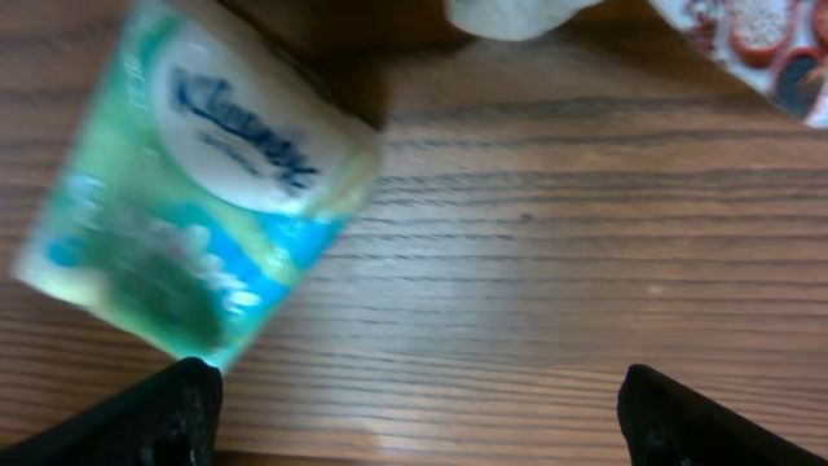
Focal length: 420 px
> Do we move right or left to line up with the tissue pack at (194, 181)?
Left for the tissue pack at (194, 181).
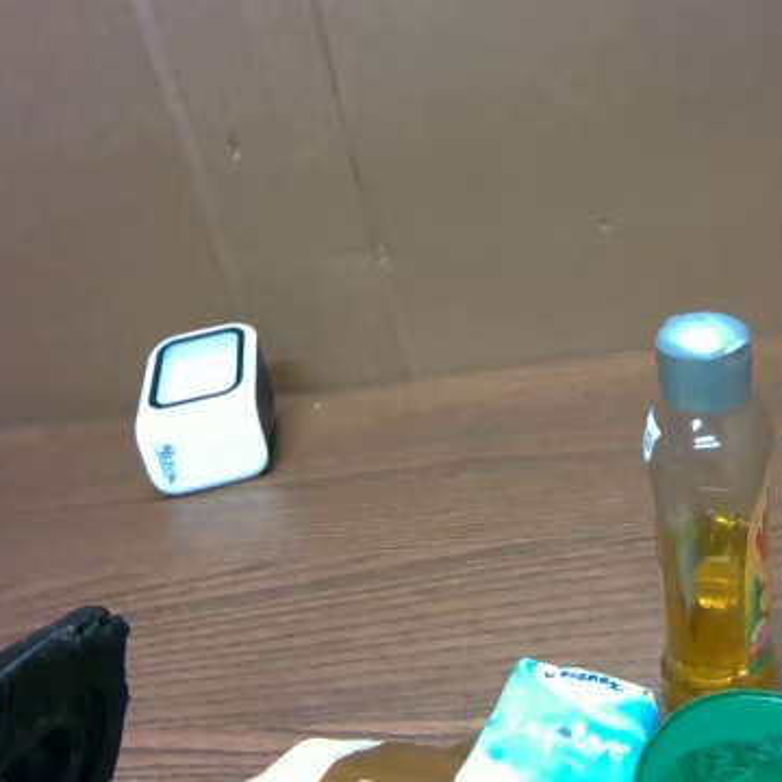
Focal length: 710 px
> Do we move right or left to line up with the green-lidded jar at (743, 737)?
Right for the green-lidded jar at (743, 737).
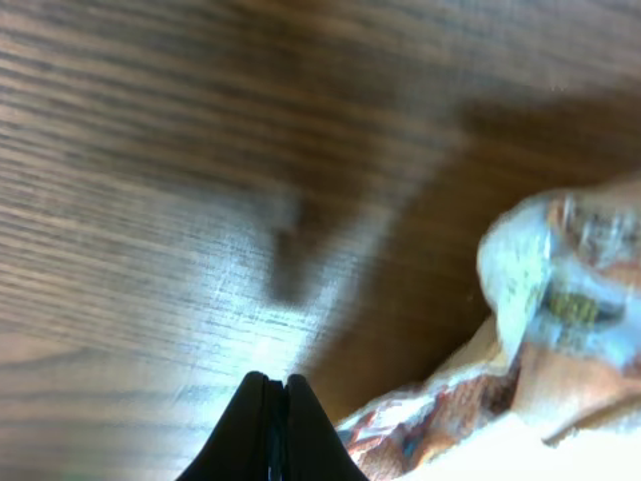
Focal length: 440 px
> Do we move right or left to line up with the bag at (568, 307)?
Right for the bag at (568, 307).
